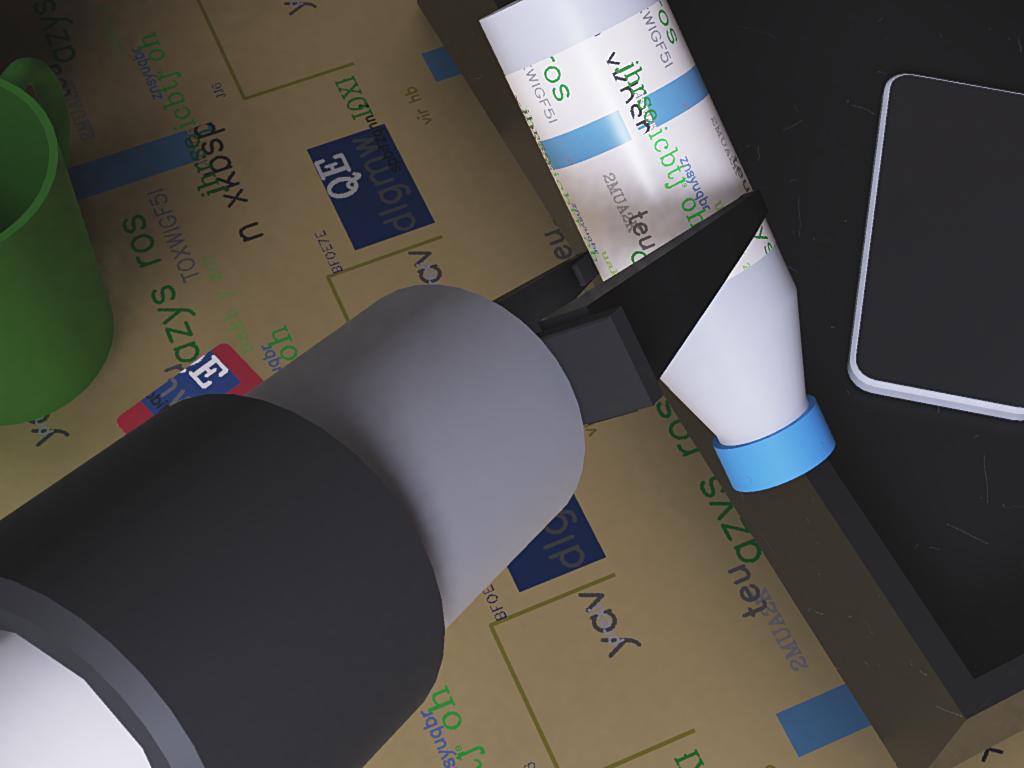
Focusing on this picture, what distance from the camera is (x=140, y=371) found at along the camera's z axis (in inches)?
26.98

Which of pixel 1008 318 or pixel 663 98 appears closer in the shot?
pixel 663 98

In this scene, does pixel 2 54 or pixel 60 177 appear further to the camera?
pixel 2 54

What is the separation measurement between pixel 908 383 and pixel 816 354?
0.125 ft

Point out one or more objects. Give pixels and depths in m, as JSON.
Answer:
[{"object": "bottle", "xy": [654, 186], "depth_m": 0.430}]

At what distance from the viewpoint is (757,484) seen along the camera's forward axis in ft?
1.505

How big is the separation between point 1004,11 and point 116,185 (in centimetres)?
40.0

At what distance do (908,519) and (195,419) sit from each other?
0.416 meters

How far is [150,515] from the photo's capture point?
0.273 metres

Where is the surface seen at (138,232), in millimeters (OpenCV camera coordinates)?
(-153, -62, 717)

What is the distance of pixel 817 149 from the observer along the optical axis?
29.31 inches

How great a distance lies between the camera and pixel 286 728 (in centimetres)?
26.8

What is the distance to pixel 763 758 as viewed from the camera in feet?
2.019

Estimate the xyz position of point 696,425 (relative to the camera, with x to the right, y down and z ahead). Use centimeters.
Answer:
(7.0, 1.6, 66.6)

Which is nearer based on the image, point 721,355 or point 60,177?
point 721,355

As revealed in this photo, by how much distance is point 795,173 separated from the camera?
738 millimetres

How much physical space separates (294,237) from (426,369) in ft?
1.306

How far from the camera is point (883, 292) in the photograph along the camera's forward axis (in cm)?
70.0
